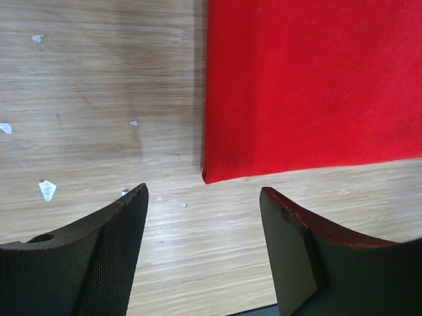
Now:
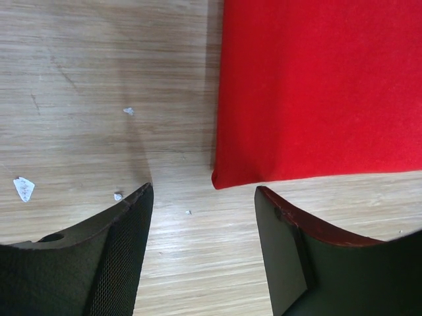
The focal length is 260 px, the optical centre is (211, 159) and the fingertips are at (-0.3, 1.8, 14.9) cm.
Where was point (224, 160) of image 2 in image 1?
[212, 160]
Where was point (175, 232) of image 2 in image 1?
[173, 222]
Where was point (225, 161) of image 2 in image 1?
[213, 161]
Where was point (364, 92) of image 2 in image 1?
[321, 101]
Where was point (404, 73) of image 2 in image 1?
[352, 85]
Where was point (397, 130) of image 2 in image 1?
[351, 131]
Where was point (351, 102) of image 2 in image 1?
[311, 109]
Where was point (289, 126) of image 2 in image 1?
[264, 131]
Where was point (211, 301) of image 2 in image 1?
[208, 285]
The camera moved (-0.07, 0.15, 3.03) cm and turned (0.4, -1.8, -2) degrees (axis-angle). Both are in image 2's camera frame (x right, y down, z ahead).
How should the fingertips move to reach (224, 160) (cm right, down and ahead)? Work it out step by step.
Same point in image 1: (212, 160)
Lens distortion: small
With the camera's turn undone = (212, 160) rotated by (-0.4, 1.8, 2) degrees = (220, 162)
Parallax in x = 220 − 224 = -4 px, too small to triangulate
Depth by eye ≈ 14.3 cm
Right of the camera = (x − centre x) × depth ÷ focal length = (224 − 211) × 14.3 ÷ 260 = 0.7 cm
Down from the camera = (y − centre y) × depth ÷ focal length = (160 − 159) × 14.3 ÷ 260 = 0.1 cm
Offset = (right, down, depth) − fingertips = (0.7, 0.1, 14.3) − (-0.3, 1.8, 14.9) = (1.0, -1.7, -0.6) cm
Would closing now pinch that exact spot? maybe
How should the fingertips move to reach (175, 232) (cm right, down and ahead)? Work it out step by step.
Same point in image 1: (173, 222)
Lens distortion: small, but the shift is too small to rely on once the turn is undone
Depth by eye ≈ 17.6 cm
Right of the camera = (x − centre x) × depth ÷ focal length = (175 − 211) × 17.6 ÷ 260 = -2.4 cm
Down from the camera = (y − centre y) × depth ÷ focal length = (232 − 159) × 17.6 ÷ 260 = 4.9 cm
Offset = (right, down, depth) − fingertips = (-2.4, 4.9, 17.6) − (-0.3, 1.8, 14.9) = (-2.1, 3.1, 2.7) cm
Would closing now pinch that exact spot? no
